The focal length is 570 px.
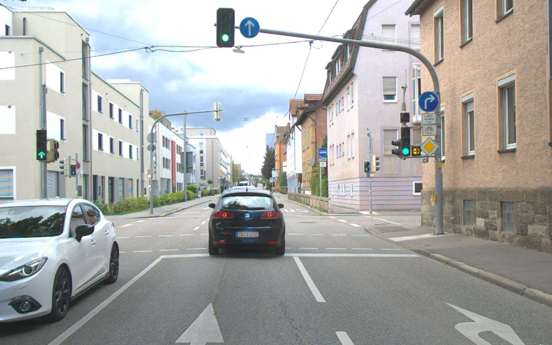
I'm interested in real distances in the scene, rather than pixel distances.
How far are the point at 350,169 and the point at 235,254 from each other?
23.0 metres

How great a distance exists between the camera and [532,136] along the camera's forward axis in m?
12.2

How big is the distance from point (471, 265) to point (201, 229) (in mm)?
11689

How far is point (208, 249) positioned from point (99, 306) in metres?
6.40

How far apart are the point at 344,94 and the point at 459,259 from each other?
26.3 m

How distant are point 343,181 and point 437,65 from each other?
1993cm

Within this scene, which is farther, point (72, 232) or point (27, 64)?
point (27, 64)

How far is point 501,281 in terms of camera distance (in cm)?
906

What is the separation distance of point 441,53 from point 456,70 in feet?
6.32

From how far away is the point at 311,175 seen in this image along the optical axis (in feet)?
185

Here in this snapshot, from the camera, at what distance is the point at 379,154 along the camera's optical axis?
105 feet

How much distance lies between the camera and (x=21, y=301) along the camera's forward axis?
641 centimetres

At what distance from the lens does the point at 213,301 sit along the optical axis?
757 cm

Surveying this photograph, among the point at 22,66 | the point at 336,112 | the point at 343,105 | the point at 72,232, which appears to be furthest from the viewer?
the point at 336,112

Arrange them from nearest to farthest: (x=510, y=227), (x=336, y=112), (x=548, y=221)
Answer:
(x=548, y=221) < (x=510, y=227) < (x=336, y=112)

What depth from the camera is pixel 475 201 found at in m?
15.3

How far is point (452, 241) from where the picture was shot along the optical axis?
48.1 ft

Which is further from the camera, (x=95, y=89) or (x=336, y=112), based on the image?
(x=95, y=89)

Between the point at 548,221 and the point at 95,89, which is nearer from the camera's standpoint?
the point at 548,221

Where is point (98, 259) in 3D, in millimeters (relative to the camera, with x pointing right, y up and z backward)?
(-2617, -1224, -8284)

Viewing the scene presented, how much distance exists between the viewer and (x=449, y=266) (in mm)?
10938

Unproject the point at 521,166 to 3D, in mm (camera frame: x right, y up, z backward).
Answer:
(5488, 123, -12723)

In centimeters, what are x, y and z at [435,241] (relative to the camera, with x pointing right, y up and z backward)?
(425, -175, -1510)
